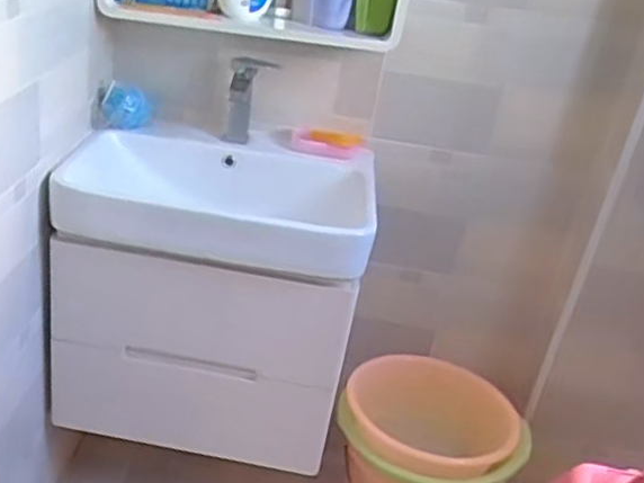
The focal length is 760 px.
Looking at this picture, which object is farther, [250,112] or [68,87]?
[250,112]

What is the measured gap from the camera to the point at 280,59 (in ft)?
5.489

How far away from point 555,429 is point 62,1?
4.871ft

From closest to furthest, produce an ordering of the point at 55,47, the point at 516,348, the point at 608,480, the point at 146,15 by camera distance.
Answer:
the point at 608,480, the point at 55,47, the point at 146,15, the point at 516,348

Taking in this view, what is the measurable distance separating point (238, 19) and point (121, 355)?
30.05 inches

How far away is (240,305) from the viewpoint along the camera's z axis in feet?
4.916

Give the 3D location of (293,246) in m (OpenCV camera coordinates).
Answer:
(-0.055, 0.009, 1.406)

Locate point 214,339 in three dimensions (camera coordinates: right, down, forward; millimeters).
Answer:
(-223, 202, 1547)

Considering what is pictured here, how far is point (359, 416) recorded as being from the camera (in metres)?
1.596

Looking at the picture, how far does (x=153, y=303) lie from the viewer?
1.506 meters

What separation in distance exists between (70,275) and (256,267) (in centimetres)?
38.3

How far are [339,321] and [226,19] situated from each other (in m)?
0.683

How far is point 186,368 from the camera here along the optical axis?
1.587 m

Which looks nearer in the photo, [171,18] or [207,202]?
[171,18]

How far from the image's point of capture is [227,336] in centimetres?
154.4

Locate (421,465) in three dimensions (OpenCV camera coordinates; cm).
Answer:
(19.8, 45.4, 155.6)

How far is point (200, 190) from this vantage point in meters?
1.776

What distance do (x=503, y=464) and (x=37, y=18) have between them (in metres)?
1.264

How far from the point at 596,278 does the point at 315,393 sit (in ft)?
2.077

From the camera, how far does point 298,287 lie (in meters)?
1.465

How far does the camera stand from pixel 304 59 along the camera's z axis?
5.525 feet

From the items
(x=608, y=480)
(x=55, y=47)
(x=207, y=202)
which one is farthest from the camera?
(x=207, y=202)

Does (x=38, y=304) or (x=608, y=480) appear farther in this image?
(x=38, y=304)
